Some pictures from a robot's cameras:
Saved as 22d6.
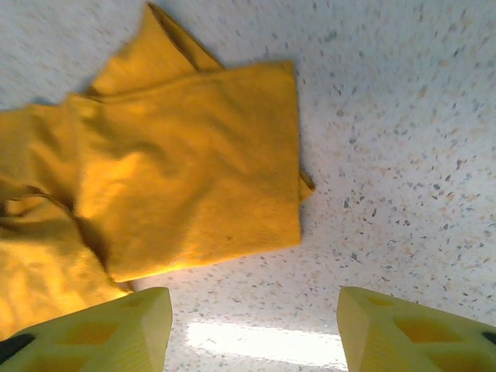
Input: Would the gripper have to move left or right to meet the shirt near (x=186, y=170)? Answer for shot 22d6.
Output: Left.
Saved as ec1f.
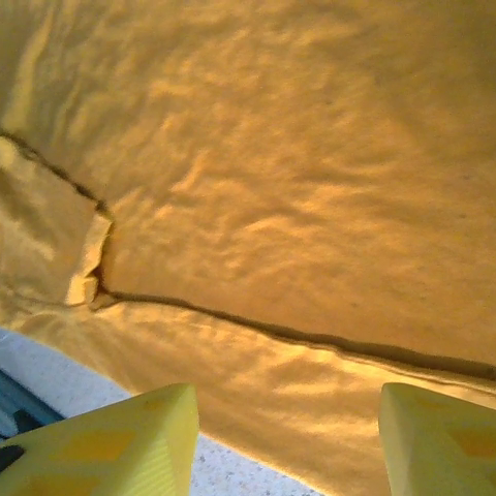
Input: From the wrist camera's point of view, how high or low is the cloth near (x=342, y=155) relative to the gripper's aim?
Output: 1.3 inches up.
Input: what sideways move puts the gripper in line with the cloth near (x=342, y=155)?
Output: 0.9 inches to the right.
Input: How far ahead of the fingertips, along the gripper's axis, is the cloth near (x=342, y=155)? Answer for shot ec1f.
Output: 4.1 inches.
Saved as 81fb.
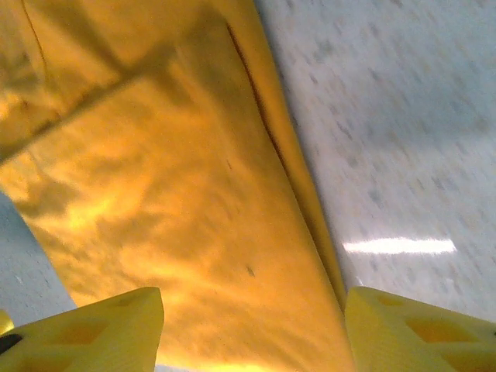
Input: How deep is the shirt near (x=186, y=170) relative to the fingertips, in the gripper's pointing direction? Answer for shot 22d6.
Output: 4.5 inches.
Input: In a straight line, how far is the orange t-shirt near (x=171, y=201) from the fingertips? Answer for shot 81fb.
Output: 3.4 inches.
